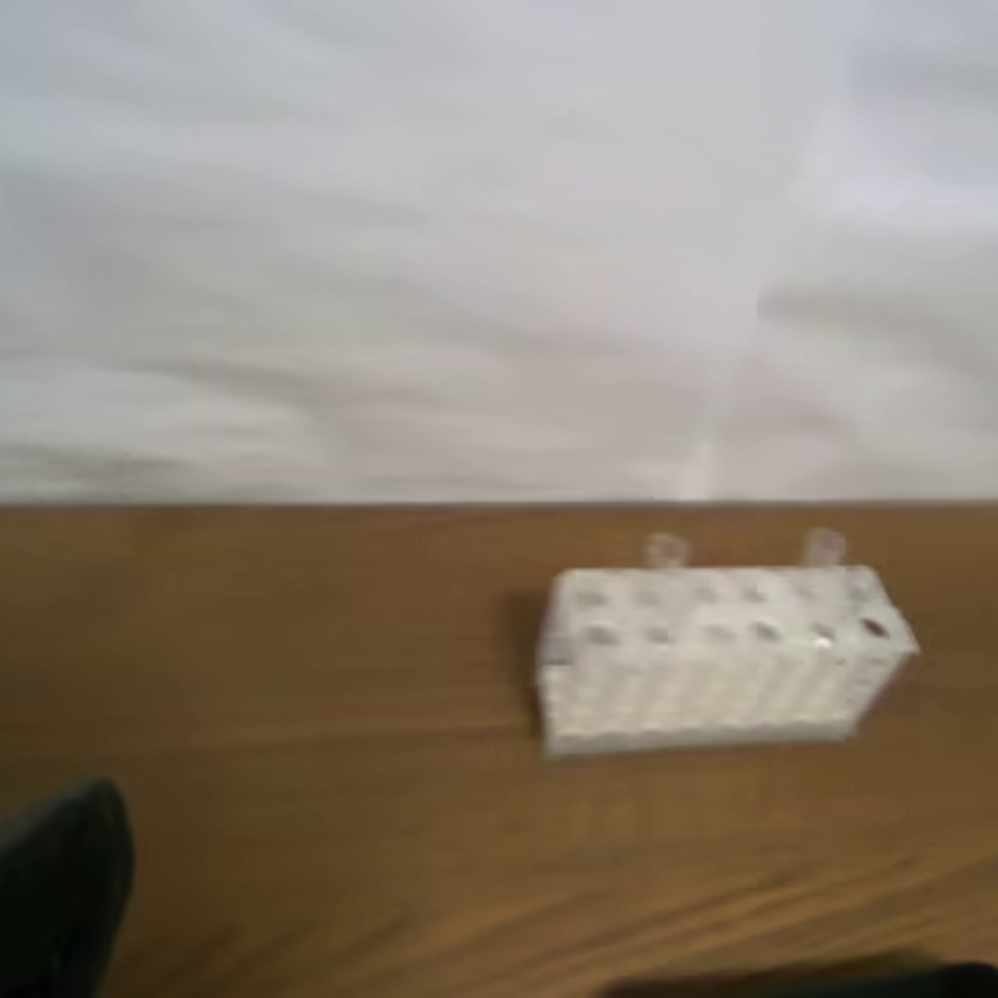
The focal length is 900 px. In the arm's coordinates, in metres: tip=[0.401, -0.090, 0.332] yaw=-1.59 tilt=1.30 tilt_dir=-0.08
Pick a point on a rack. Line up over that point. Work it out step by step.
Rack: at (719, 658)
Going straight down, the gripper lands: below the picture
Gap right in the picture ≈ 0.108 m
Gap up in the picture ≈ 0.230 m
Picture right, in the arm's axes = (cos(yaw), sin(yaw)) = (cos(-1.59), sin(-1.59)) = (-0.019, -1.000)
Picture up, in the arm's axes = (-sin(yaw), cos(yaw)) = (1.000, -0.019)
Move = gap right · picture right + gap up · picture up = 0.108 · (-0.019, -1.000) + 0.230 · (1.000, -0.019) = (0.228, -0.112) m
New position = tip + move = (0.401, -0.090) + (0.228, -0.112) = (0.629, -0.202) m
Length of the move = √(0.228² + (-0.112)²) = 0.254 m
Already lined up (within 0.02 m)? 0.254 ≥ 0.02, so no
